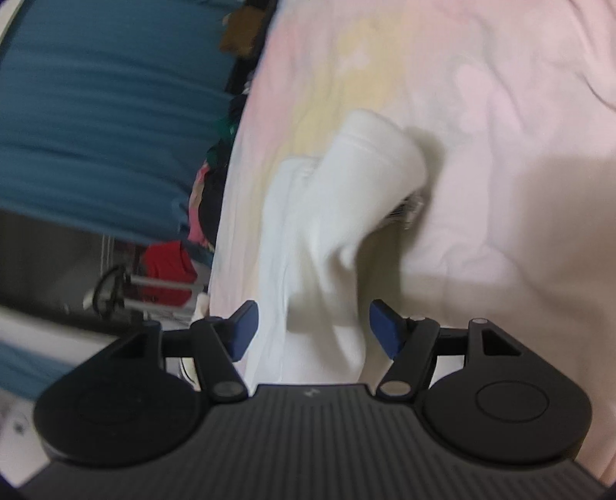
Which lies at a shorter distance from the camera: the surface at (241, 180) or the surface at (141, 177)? The surface at (241, 180).
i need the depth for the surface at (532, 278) 0.11 meters.
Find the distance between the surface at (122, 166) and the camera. 1.36 meters.
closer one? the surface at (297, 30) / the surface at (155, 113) The surface at (297, 30).
